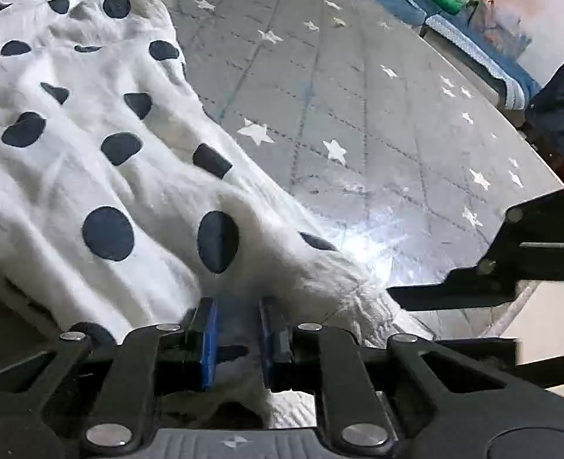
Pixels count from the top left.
- How far away from the viewer does the spot at pixel [107, 200] sit in cm? Number only.
= 15.3
- What depth does the camera see the round grey star-patterned table near [329, 72] at in cm? Number only.
= 37.6
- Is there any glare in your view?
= Yes, there is a bright shiny reflection on the grey surface, near the edge of the fabric.
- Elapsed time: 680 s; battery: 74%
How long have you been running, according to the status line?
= 680 seconds
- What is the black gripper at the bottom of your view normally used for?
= It is normally used for grasping and holding objects.
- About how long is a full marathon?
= A full marathon is about 42.2 kilometres long.
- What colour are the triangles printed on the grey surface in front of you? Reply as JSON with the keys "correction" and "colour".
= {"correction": "The printed shapes are stars, not triangles", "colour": "white"}
